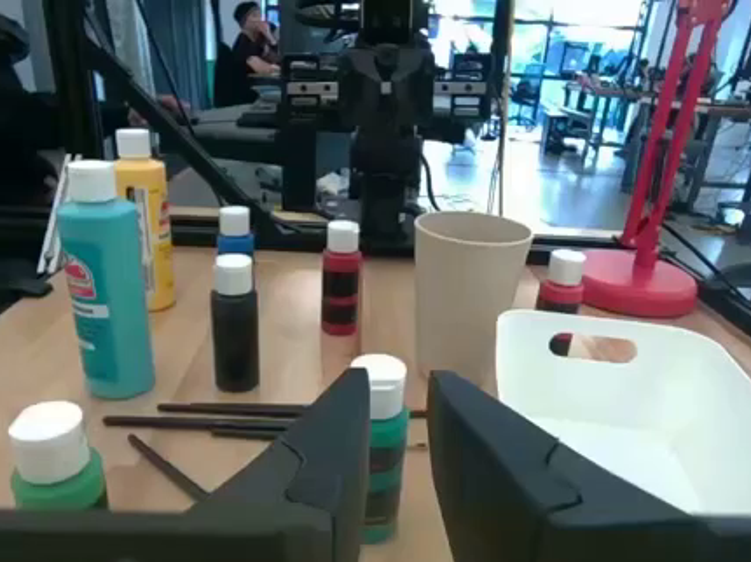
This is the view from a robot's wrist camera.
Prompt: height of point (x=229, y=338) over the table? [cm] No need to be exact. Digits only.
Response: 5

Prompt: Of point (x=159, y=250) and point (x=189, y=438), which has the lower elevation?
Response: point (x=189, y=438)

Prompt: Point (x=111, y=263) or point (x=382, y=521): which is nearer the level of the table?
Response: point (x=382, y=521)

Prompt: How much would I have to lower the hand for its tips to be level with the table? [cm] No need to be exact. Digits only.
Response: 18

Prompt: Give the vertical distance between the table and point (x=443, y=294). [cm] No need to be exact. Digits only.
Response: 7

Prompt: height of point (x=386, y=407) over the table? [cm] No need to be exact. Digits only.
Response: 9

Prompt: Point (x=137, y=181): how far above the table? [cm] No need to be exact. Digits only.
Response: 12

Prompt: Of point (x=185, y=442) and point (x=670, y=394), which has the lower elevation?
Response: point (x=185, y=442)

